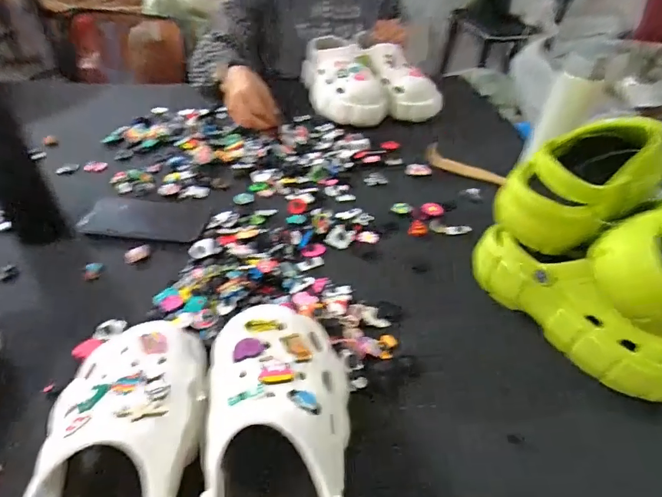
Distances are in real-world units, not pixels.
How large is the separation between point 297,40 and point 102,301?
2.351ft

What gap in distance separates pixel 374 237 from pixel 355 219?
4.1 centimetres

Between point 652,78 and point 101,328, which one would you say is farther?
point 652,78

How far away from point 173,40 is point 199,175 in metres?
0.952

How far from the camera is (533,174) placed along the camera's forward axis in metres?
0.445

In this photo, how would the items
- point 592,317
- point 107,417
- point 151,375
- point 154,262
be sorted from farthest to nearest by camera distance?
point 154,262 > point 592,317 > point 151,375 > point 107,417

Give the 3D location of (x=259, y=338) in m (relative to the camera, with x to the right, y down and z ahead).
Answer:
(-0.063, 0.079, 0.371)

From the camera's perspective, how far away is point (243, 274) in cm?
51.6

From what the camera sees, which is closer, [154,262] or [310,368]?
[310,368]

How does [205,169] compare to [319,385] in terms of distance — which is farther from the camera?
[205,169]

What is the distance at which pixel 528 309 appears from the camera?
493mm

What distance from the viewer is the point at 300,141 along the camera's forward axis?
2.548 ft

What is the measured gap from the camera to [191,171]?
2.285ft

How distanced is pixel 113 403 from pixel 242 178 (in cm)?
44.1

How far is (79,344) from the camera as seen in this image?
1.499 feet

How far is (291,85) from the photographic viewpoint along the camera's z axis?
98.8cm

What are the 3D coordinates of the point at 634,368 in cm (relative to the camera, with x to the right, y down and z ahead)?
(30.2, 11.9, 42.3)

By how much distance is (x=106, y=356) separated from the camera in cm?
37.7

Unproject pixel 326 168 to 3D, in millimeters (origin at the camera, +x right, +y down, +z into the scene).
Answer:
(-7, -134, 712)

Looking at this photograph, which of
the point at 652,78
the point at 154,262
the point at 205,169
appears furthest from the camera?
the point at 652,78

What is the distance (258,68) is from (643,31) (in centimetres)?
169.4

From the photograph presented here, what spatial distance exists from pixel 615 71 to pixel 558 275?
142.0 cm

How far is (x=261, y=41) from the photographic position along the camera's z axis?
0.937 m
